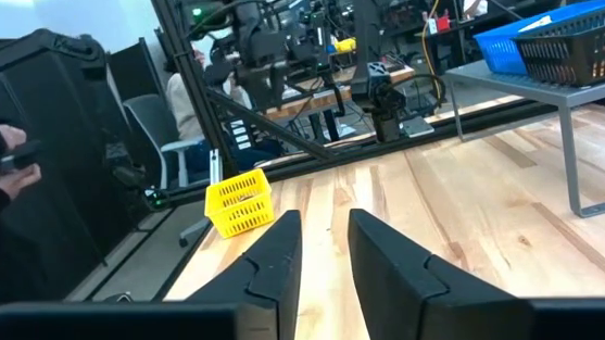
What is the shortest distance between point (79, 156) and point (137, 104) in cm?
72.9

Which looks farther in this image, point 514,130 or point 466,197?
point 514,130

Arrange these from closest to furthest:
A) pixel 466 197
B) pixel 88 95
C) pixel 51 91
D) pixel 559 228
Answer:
pixel 559 228 → pixel 466 197 → pixel 51 91 → pixel 88 95

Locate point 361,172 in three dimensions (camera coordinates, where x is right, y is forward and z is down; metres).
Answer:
(0.113, 0.685, 0.004)

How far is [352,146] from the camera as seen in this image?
2.590 feet

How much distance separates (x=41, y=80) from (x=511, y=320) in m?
3.253

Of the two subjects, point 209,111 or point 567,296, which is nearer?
point 567,296

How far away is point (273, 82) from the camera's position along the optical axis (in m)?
0.585

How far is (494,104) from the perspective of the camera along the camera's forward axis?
0.741 m

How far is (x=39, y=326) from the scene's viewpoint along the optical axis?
35 millimetres

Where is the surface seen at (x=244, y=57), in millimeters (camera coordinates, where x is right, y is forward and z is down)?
(-92, 559, -180)

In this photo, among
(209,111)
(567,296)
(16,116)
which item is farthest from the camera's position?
(16,116)

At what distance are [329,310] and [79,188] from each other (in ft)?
9.432

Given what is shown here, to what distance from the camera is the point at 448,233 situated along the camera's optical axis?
0.427 m

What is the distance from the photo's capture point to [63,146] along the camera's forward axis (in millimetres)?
2610

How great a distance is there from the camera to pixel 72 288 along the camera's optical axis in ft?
7.842

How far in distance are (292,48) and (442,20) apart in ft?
11.516

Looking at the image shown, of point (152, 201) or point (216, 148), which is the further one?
point (152, 201)

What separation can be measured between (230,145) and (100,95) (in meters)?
2.971

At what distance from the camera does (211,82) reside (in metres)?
0.584

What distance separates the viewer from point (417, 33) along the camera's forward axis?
3.920 metres

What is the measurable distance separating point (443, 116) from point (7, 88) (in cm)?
275.3

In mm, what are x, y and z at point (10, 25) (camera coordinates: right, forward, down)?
(-2077, 2460, -1027)
